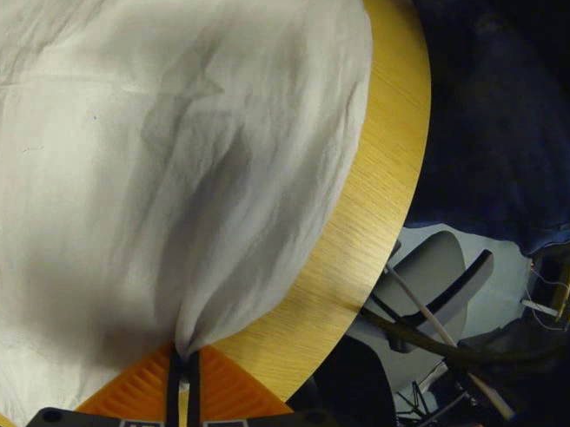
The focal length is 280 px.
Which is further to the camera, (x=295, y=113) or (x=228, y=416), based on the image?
(x=295, y=113)

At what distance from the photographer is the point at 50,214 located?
3.62 inches

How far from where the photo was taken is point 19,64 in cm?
7.4

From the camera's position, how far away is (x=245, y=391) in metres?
0.082

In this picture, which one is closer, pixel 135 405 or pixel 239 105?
pixel 135 405

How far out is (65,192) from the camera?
3.72 inches

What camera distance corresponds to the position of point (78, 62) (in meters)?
0.088

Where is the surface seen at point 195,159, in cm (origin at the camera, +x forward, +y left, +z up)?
(11.6, 3.8, 2.8)

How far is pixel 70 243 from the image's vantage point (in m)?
0.097

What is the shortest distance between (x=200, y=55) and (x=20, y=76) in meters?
0.096

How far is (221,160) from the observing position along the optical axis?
119 mm

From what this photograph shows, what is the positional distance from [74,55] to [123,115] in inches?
1.96

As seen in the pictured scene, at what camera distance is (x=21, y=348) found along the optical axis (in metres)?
0.087

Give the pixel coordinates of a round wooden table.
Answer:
(374, 201)

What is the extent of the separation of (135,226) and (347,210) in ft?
0.357

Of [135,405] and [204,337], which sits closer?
[135,405]

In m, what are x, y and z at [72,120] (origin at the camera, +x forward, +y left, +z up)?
(0.093, 0.092, 0.053)

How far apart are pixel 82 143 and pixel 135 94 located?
3.6cm
